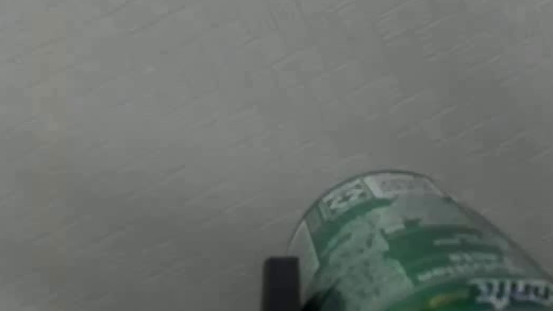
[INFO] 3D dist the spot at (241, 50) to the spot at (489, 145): 3.0 in
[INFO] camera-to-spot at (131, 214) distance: 9.1 in
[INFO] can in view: Y
